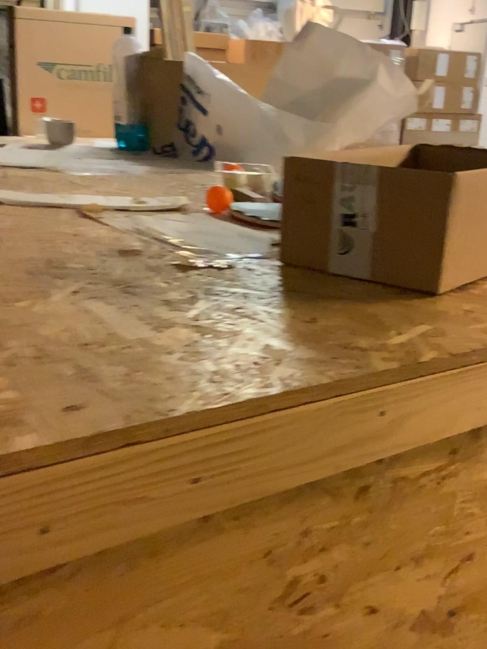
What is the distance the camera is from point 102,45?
423cm

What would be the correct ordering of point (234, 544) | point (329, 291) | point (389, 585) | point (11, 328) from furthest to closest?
point (329, 291) → point (389, 585) → point (11, 328) → point (234, 544)

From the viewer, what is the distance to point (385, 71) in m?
2.02

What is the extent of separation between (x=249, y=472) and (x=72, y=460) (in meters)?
0.13

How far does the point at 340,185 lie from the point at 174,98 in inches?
61.7

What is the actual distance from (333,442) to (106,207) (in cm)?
72

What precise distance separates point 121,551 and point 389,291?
0.42 meters

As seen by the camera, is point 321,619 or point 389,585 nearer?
point 321,619

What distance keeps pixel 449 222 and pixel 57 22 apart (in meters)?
3.81

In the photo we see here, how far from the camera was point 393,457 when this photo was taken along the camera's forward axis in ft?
2.10

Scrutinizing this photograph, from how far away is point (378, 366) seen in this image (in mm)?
600

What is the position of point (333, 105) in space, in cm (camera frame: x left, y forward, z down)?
(-22, 201, -54)

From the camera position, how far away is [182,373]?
55cm

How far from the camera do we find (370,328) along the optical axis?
2.26 feet

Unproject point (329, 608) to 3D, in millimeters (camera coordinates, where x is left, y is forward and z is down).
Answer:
(-72, 659, 237)

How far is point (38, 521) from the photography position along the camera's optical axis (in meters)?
0.45

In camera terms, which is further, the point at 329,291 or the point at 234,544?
the point at 329,291

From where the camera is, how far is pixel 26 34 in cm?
411

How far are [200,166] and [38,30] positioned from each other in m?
2.53

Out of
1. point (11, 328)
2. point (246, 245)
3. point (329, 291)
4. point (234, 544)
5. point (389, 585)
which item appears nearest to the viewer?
point (234, 544)

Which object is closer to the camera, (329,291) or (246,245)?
(329,291)

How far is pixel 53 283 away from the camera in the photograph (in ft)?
2.52

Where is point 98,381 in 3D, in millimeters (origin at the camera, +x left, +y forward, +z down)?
(95, 533, 38)
